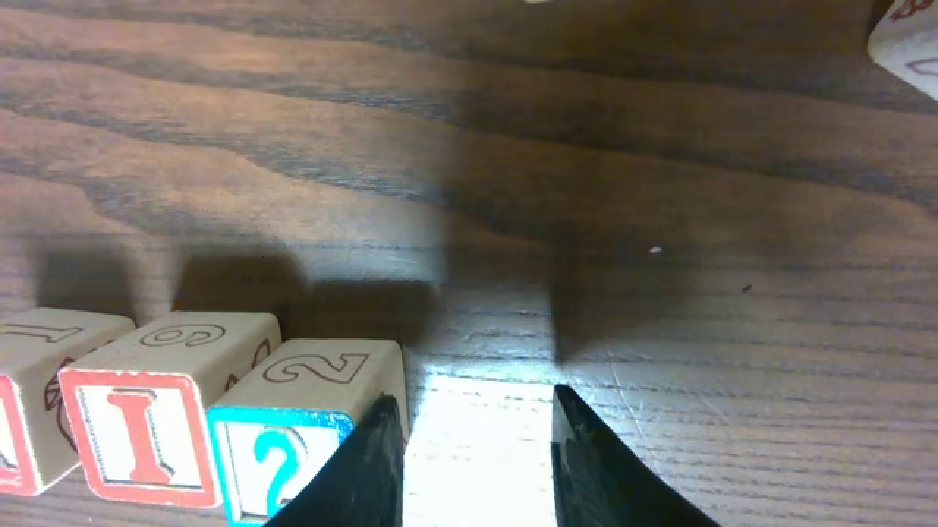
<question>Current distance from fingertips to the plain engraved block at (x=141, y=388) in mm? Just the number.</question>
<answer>61</answer>
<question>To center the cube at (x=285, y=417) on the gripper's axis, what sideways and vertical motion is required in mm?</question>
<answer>left by 32; up by 11</answer>
